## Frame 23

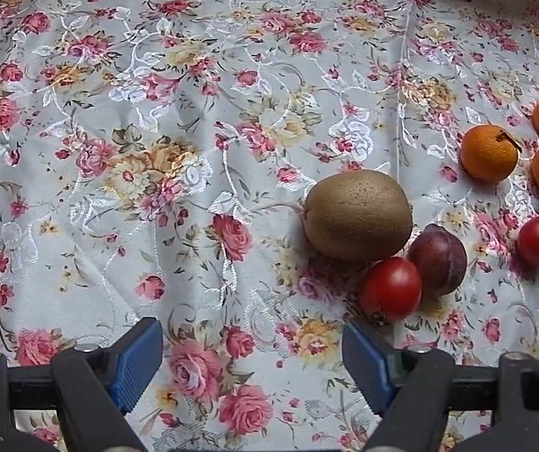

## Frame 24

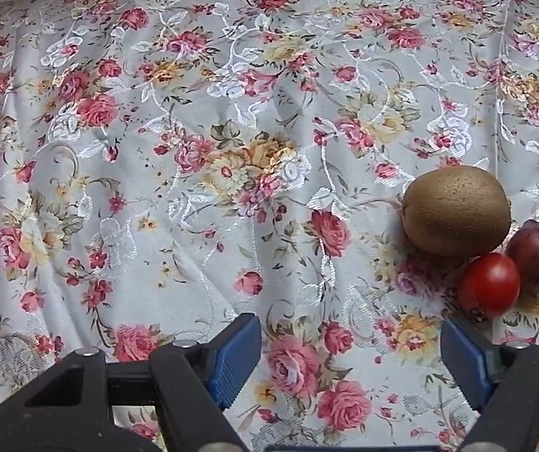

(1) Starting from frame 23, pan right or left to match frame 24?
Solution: left
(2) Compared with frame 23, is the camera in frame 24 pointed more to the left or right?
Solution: left
